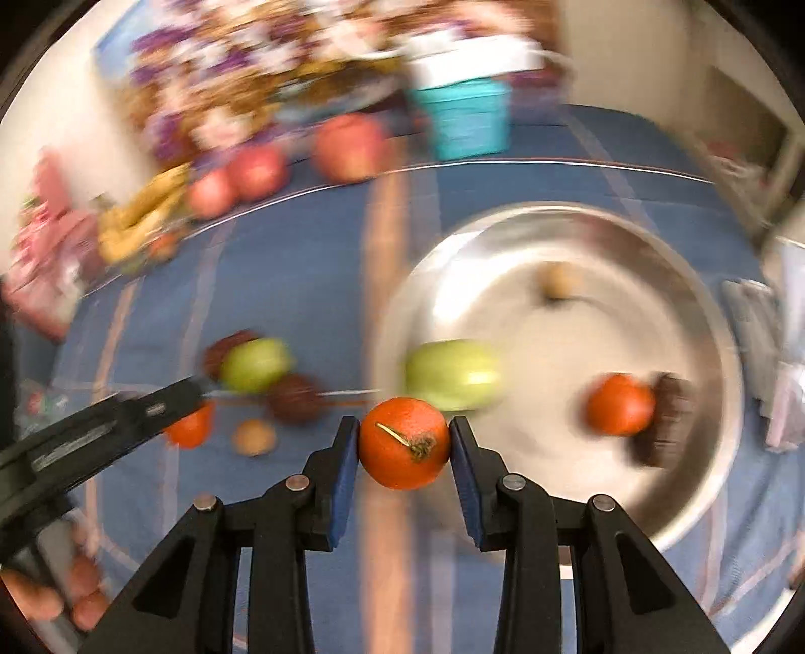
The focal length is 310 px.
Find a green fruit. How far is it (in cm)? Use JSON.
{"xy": [457, 376], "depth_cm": 14.9}
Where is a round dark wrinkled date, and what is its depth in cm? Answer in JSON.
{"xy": [216, 352], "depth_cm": 20.1}
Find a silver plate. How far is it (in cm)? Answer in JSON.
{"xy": [649, 319], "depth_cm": 16.2}
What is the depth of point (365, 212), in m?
0.249
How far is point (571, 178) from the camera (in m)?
0.225
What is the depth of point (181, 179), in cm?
28.0
